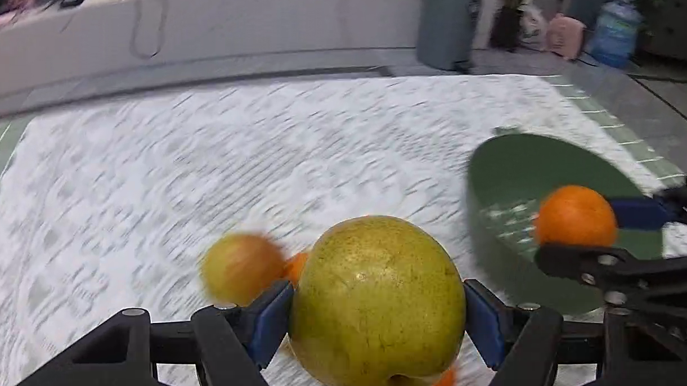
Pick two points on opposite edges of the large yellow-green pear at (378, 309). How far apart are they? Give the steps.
True span ≈ 5.4 cm
Edge pixels: (293, 299), (464, 320)
Apparent span = √((464 - 293)² + (320 - 299)²) = 172 px
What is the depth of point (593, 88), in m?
1.913
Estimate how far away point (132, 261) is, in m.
0.326
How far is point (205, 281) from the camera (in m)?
0.283
